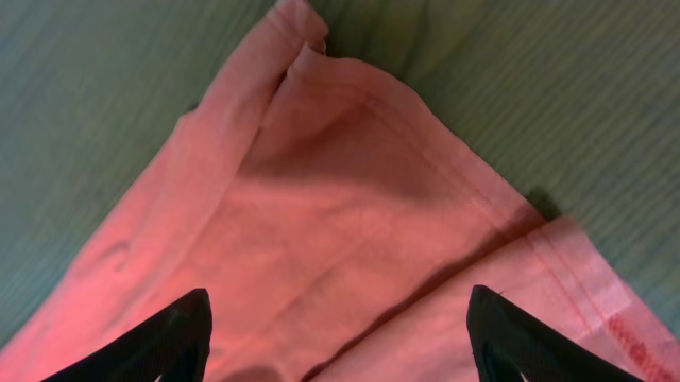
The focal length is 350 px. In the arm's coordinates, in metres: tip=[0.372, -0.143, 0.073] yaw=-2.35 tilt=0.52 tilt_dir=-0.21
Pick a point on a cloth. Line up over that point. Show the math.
Cloth: at (312, 206)
Spot straight below the gripper: (385, 259)
Error right in the image ≈ -0.039 m
Error up in the image ≈ 0.026 m
Image right, in the arm's axes = (cos(yaw), sin(yaw)) = (cos(-2.35), sin(-2.35)) = (-0.703, -0.711)
Image up, in the arm's axes = (-sin(yaw), cos(yaw)) = (0.711, -0.703)
Move = error right × image right + error up × image up = -0.039 × (-0.703, -0.711) + 0.026 × (0.711, -0.703) = (0.046, 0.009) m
Target = tip + move = (0.372, -0.143) + (0.046, 0.009) = (0.418, -0.134) m
Length of the move = √(0.046² + 0.009²) = 0.047 m
Lined up before moving (within 0.02 m)? 0.047 ≥ 0.02, so no
